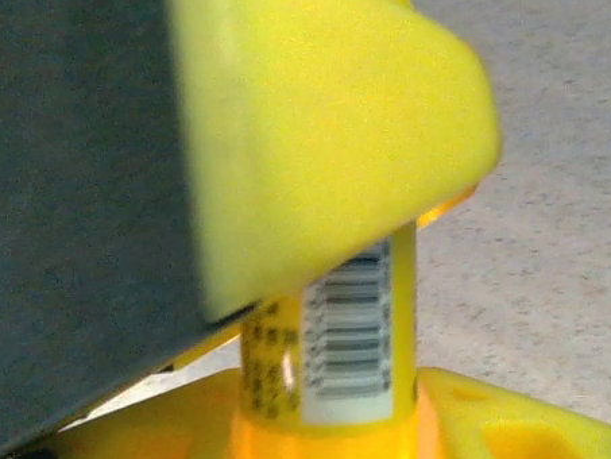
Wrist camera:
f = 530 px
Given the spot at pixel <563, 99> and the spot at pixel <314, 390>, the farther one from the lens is the spot at pixel <563, 99>.
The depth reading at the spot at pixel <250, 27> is 1.7 inches.
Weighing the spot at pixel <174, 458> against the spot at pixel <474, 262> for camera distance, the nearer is the spot at pixel <174, 458>.
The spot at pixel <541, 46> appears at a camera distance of 16.0 inches.
